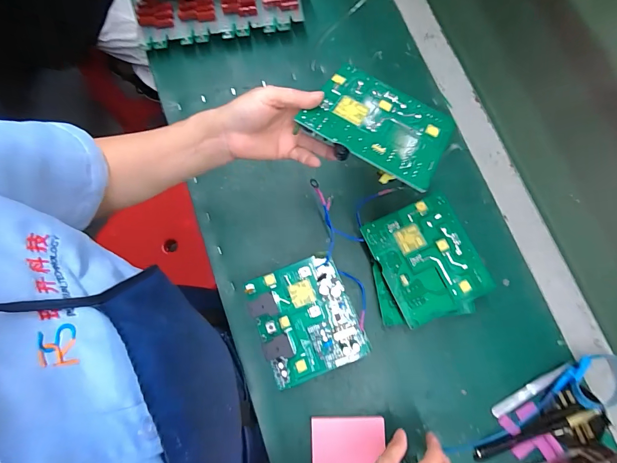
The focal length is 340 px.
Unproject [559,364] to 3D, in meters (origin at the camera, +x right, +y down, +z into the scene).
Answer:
(0.308, 0.163, 0.421)

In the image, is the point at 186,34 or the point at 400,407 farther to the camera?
the point at 186,34

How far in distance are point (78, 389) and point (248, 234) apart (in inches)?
11.81

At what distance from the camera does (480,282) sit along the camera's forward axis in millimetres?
403

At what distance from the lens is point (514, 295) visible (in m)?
0.446

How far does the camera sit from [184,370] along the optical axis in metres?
0.232

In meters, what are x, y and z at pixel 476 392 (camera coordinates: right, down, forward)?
(0.207, 0.198, 0.424)

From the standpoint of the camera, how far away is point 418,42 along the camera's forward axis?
1.735 feet

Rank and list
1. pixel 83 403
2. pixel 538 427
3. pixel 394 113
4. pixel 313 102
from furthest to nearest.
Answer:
pixel 538 427 → pixel 394 113 → pixel 313 102 → pixel 83 403

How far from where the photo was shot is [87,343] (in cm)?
19.8

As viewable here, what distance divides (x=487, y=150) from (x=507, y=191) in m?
0.065

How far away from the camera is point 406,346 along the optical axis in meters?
0.441

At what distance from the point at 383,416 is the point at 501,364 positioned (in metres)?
0.162

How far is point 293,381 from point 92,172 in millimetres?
303

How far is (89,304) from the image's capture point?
0.208 metres

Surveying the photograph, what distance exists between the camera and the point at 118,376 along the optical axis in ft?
0.667

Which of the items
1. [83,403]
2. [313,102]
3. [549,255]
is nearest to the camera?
[83,403]

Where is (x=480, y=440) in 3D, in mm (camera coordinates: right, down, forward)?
(204, 247, 408)

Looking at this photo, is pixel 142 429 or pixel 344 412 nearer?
pixel 142 429

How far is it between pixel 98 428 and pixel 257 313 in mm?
224

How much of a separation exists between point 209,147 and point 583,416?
0.512 metres

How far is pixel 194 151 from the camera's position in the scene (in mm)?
324

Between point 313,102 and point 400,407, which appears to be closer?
point 313,102
